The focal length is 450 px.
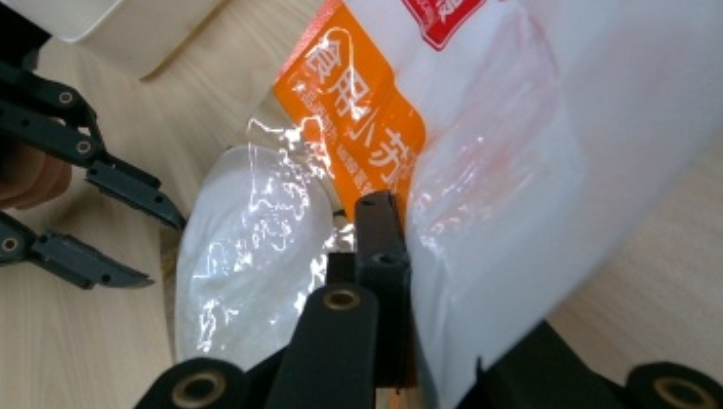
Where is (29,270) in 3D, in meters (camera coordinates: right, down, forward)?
(-0.212, 0.042, 0.277)

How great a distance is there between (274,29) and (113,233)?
151 millimetres

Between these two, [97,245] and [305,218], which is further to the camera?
[97,245]

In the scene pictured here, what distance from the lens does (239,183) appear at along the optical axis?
159 mm

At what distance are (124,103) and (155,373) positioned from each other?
0.209 m

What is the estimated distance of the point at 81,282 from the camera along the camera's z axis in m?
0.166

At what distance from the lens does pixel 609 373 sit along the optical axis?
0.119 meters

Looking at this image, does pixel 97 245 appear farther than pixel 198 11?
No

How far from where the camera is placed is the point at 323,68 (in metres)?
0.136

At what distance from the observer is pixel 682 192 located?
128 mm

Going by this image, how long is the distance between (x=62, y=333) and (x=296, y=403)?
0.786ft

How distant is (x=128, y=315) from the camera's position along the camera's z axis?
215 mm

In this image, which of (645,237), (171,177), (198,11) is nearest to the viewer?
(645,237)

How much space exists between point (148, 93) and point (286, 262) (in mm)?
235

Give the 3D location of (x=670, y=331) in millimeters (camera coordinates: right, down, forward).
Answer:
(78, 32, 116)

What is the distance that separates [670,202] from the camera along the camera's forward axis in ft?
0.422

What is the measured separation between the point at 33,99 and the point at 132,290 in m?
0.099

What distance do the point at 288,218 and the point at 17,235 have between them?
0.361 feet

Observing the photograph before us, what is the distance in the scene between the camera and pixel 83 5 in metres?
0.353

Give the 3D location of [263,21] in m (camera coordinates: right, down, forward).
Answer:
(-0.061, -0.114, 0.273)

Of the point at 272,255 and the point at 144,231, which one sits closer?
the point at 272,255

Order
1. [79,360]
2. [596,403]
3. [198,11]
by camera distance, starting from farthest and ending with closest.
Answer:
[198,11]
[79,360]
[596,403]

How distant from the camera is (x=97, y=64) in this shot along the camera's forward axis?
1.222ft
